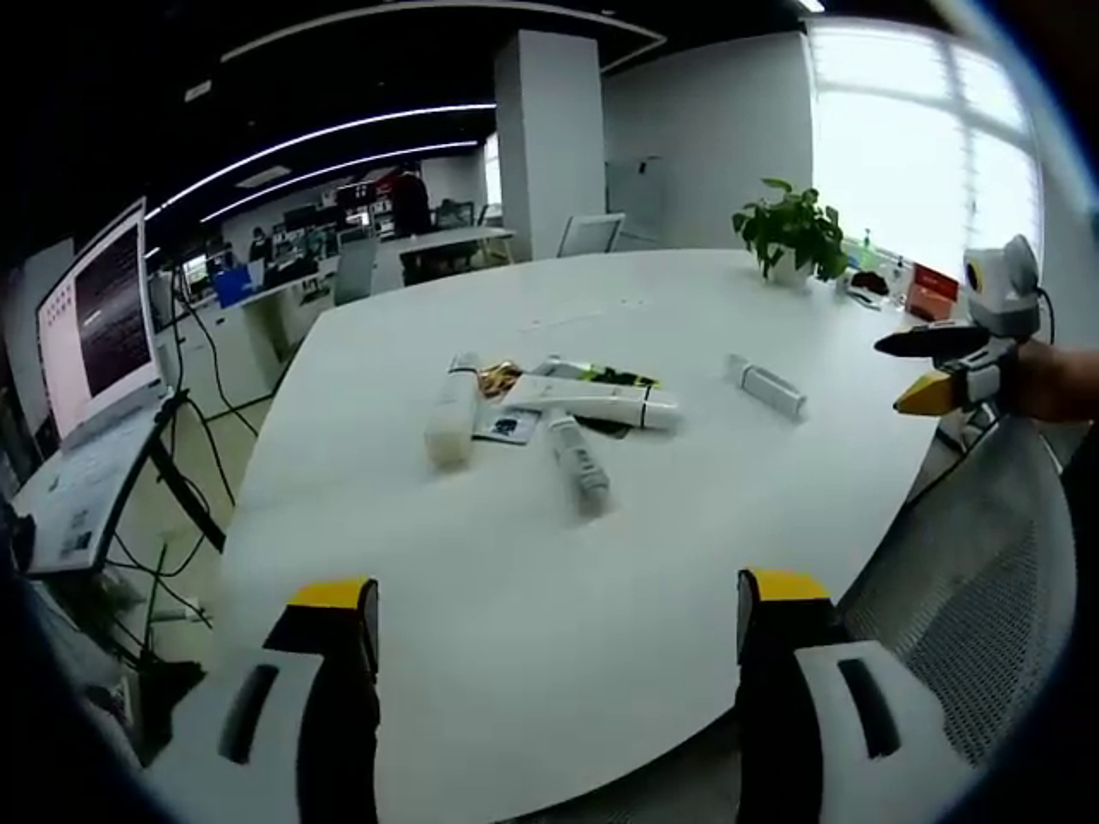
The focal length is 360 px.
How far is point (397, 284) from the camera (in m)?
2.116
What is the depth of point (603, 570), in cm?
23.7
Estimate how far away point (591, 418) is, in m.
0.389
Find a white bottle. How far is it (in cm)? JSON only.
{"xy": [449, 436], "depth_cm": 32.4}
